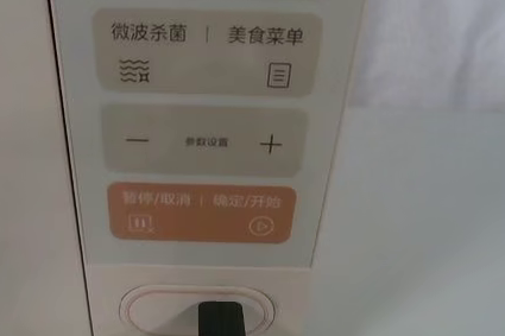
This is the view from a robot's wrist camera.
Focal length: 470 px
Q: From the camera, how far is the control panel?
1: 17.2 in 2: 32.1 in 3: 4.9 in 4: 9.2 in
A: 3
Q: Which is nearer to the camera, would you say: the orange rectangular key or the button?
1: the orange rectangular key 2: the button
A: 1
Q: Report the point-to-point distance between the button at (156, 311) and the control panel at (203, 78).
1: 0.9 in 2: 1.8 in 3: 7.5 in 4: 3.7 in
A: 4
